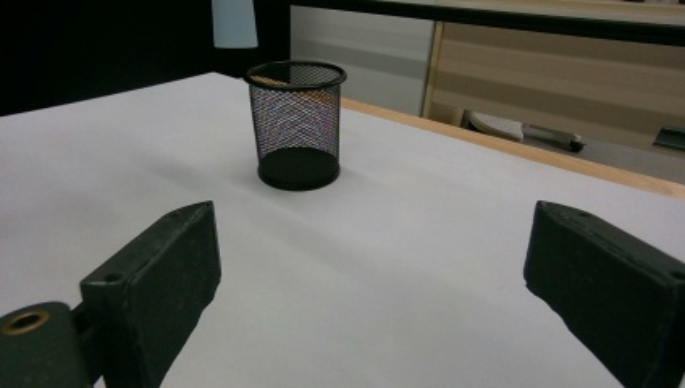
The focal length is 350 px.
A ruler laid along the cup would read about 0.13 m.
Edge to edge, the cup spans 0.07 m.
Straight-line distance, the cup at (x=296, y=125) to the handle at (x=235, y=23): 0.09 m.
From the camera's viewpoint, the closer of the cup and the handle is the handle.
